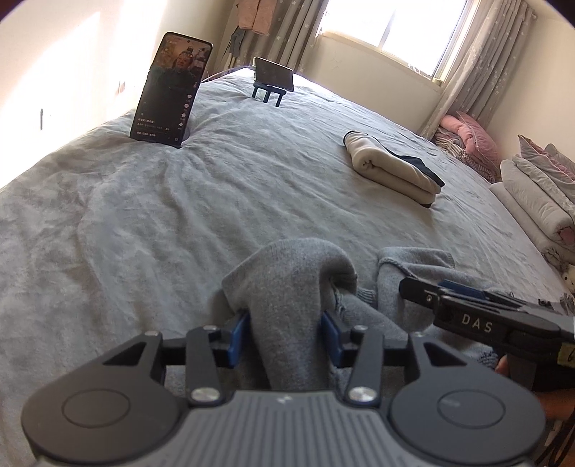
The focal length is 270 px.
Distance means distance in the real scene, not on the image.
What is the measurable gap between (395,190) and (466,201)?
0.43 meters

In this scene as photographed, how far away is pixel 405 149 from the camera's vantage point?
84.0 cm

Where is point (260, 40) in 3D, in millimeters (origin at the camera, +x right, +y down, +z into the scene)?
(-195, -1820, 1761)

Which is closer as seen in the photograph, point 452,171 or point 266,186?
point 266,186

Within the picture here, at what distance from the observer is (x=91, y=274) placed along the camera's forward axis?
13.8 centimetres

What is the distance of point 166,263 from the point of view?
17.8 centimetres

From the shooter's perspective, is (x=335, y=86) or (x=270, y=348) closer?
(x=270, y=348)

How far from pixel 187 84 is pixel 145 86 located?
0.195ft

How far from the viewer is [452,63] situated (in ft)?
5.59

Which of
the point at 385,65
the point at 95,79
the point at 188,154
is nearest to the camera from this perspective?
the point at 188,154

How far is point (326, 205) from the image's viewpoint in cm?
33.4

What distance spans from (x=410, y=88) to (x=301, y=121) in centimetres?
219.5

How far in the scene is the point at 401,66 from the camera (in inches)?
73.78

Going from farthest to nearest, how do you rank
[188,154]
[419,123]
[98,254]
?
[419,123]
[188,154]
[98,254]

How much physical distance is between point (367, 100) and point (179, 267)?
2574 millimetres

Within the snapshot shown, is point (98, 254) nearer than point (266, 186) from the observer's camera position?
Yes

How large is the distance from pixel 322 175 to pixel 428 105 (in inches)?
98.26

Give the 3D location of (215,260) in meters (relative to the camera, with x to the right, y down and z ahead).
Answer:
(-0.053, 0.006, 0.204)

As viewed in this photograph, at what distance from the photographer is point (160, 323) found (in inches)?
5.64

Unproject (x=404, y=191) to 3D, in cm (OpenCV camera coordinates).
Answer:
(22.9, -11.7, 46.7)

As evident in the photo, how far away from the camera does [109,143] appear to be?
0.849 feet

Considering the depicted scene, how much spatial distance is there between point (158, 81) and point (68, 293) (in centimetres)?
30.1

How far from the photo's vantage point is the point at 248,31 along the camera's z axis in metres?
1.69
